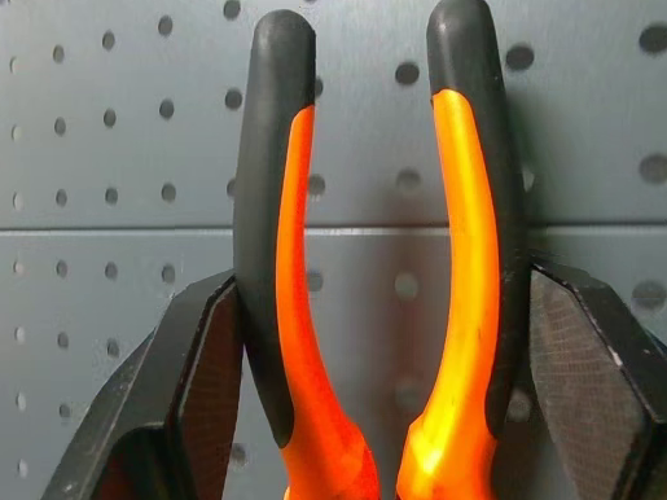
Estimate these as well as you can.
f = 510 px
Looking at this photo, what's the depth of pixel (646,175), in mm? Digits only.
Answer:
96
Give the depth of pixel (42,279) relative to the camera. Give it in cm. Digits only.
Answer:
17.0
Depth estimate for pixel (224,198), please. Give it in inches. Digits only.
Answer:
5.3
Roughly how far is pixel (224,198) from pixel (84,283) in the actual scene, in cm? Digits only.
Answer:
6.0
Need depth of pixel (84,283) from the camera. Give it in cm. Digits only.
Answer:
16.1
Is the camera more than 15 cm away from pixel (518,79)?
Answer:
No
